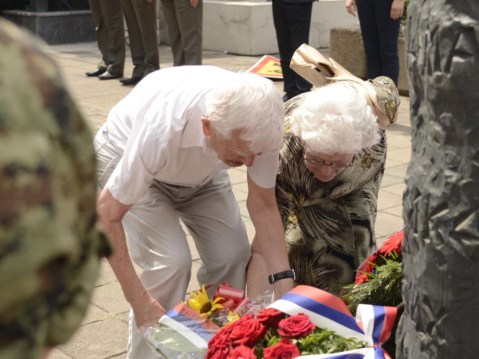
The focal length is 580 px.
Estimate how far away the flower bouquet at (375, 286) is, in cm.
179.4
